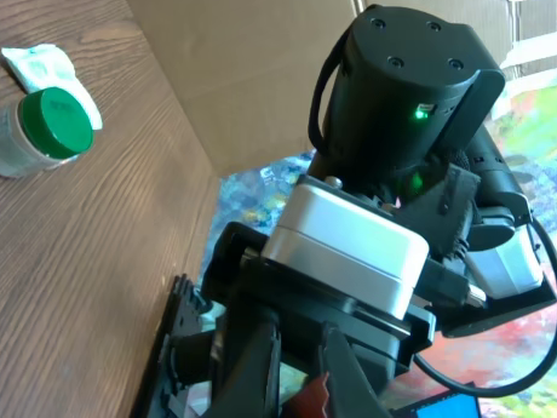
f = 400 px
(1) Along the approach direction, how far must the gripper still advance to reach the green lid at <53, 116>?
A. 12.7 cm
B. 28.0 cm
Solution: B.
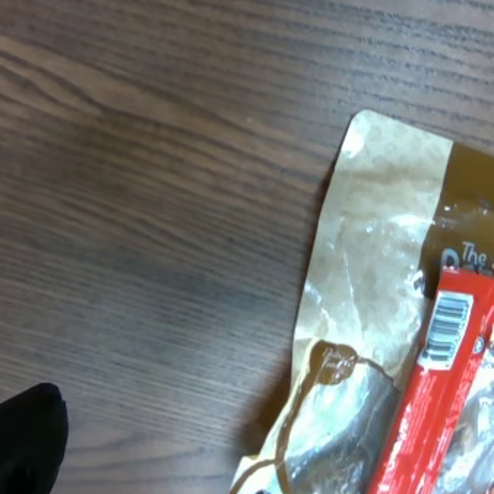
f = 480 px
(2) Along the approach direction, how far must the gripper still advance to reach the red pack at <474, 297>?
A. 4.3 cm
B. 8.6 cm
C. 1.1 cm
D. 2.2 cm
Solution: B.
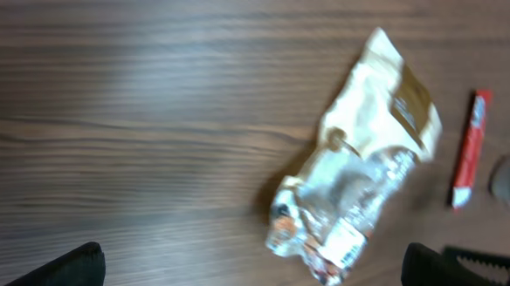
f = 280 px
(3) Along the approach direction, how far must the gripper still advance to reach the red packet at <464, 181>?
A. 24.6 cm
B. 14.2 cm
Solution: A.
